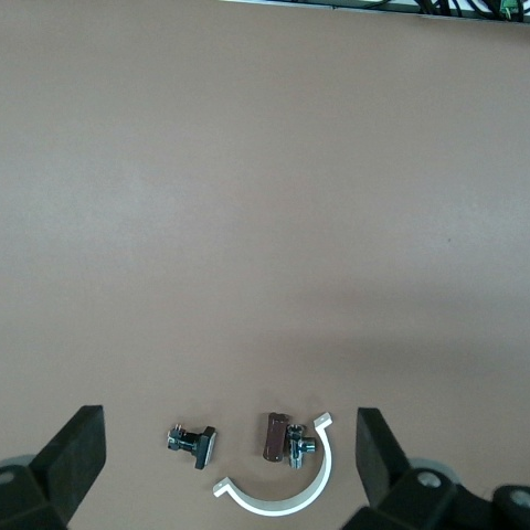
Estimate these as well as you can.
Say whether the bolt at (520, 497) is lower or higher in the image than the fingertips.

Lower.

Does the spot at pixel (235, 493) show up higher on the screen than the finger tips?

No.

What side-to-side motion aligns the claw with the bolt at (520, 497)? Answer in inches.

Right 2.8 in.

